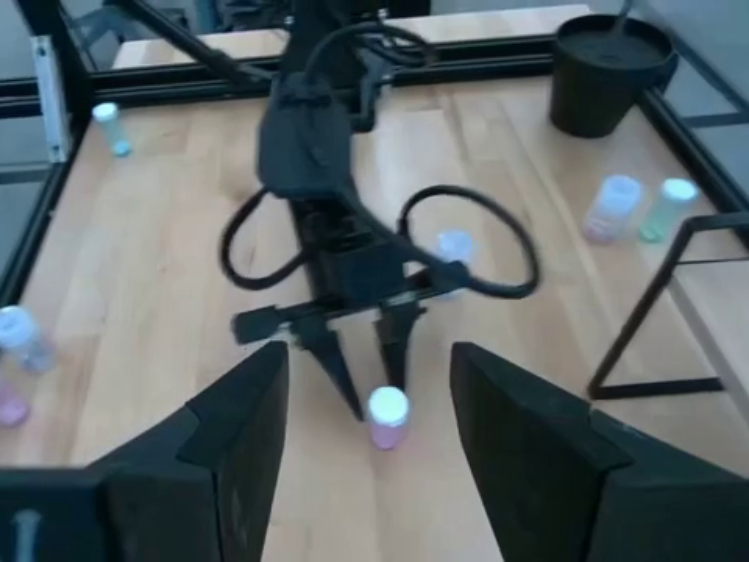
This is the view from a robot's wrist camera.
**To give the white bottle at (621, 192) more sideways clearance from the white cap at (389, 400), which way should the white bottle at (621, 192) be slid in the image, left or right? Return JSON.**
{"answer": "right"}

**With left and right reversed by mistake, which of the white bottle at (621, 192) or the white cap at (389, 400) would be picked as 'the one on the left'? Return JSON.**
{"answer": "the white bottle"}

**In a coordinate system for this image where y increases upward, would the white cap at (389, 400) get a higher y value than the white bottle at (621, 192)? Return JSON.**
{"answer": "no"}

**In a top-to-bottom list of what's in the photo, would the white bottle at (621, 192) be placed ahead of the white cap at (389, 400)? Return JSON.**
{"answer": "yes"}

